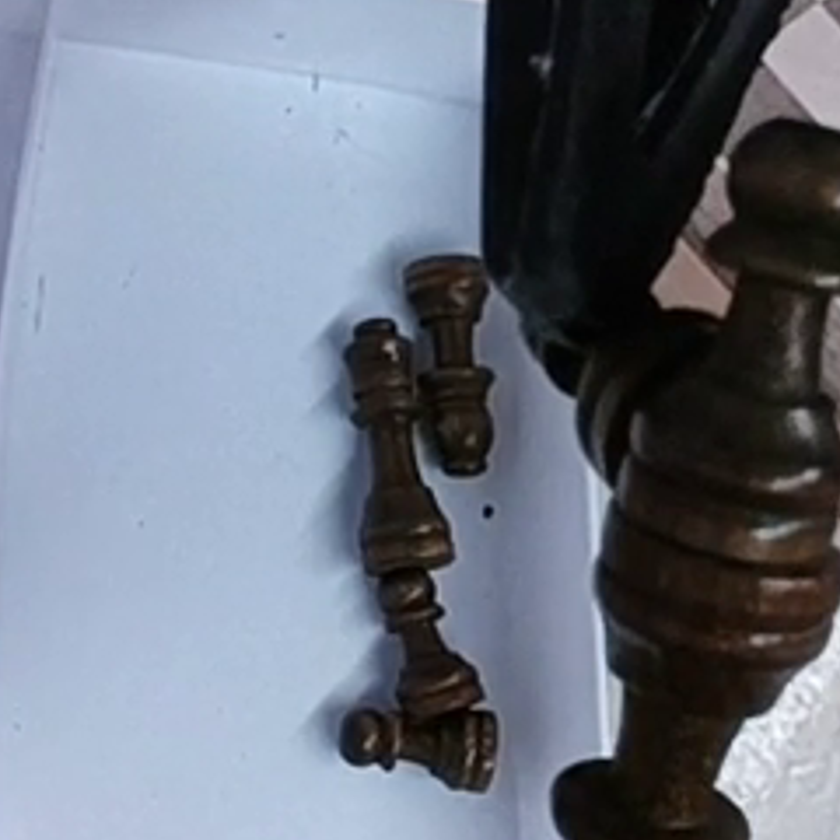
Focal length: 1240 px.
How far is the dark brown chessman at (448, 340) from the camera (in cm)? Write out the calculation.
Actual size: about 4.2 cm
Opposite edges: (445, 256), (453, 473)
Size in pixels = sqrt((453 - 445)^2 + (473 - 256)^2) = 217 px
Distance = focal length * actual size / size in pixels = 1240 * 4.2 / 217 = 24.0 cm
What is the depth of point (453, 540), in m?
0.223
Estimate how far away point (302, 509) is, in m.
0.226
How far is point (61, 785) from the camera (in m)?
0.190
